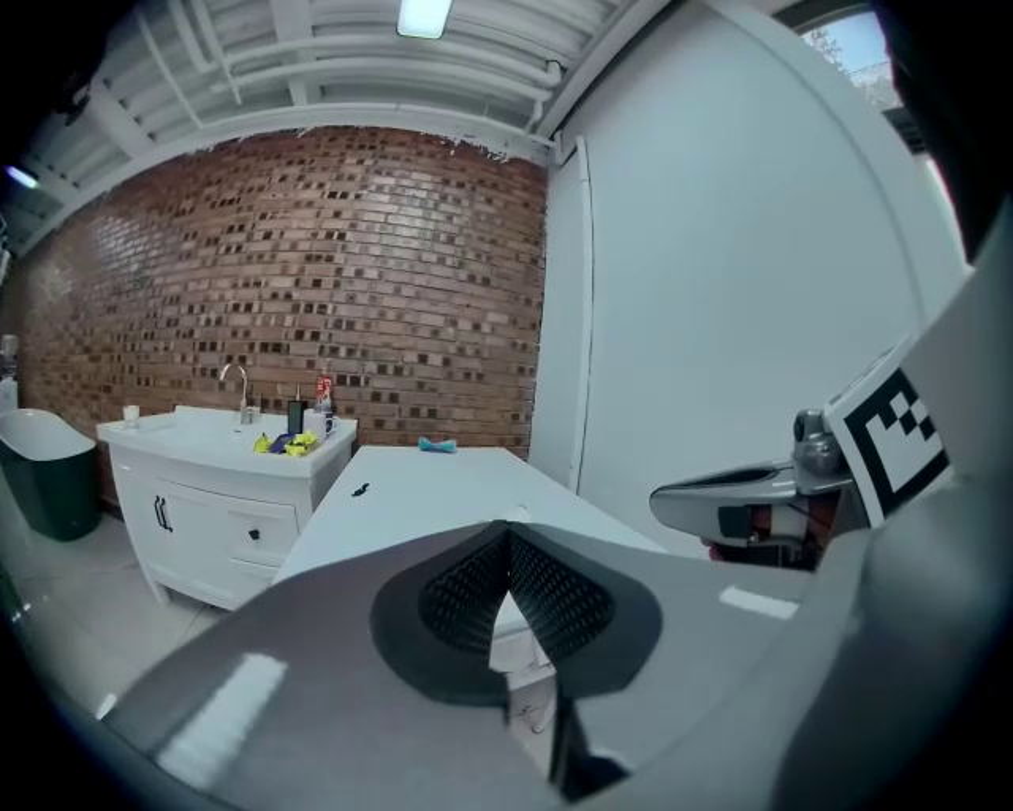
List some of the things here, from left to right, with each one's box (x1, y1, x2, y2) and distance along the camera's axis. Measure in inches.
- yellow cloth: [285, 432, 318, 456], 21.9 in
- black soap dispenser: [286, 386, 305, 436], 30.1 in
- white cup: [304, 410, 334, 440], 29.5 in

